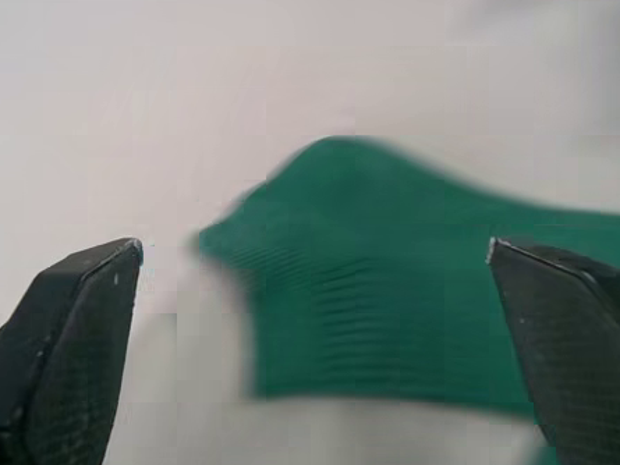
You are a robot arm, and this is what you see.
<question>Depth check: is point (123,300) in front of point (28,311) from the camera's point of view? (yes/no)</question>
<answer>No</answer>
<question>Point (493,252) and point (583,371): distance?</question>
<answer>Approximately 3.6 centimetres</answer>
<question>Compute the norm of the vector from point (99,283) to point (28,311).</question>
<answer>Approximately 1.2 centimetres</answer>
<question>how far away is point (578,422) from the camera in this shot</question>
<answer>Approximately 7.7 centimetres</answer>
